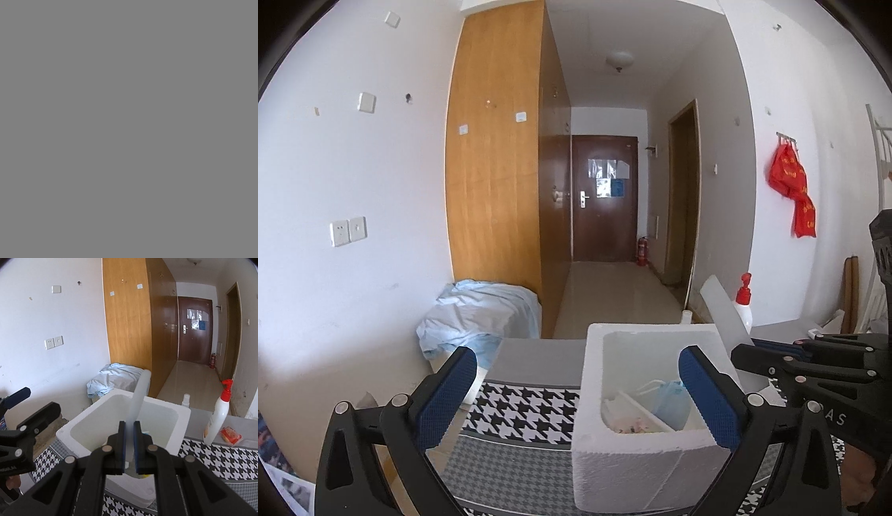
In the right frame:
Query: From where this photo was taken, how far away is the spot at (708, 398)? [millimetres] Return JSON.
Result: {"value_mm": 77}
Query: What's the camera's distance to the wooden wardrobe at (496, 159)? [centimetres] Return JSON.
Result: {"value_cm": 120.0}
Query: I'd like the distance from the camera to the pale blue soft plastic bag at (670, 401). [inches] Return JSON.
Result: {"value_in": 9.1}
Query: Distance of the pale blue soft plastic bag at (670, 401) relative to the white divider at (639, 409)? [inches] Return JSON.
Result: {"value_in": 1.5}
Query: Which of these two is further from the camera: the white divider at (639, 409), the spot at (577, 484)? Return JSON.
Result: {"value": "white divider at (639, 409)"}
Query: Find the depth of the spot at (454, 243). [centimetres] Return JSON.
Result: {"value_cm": 136.6}
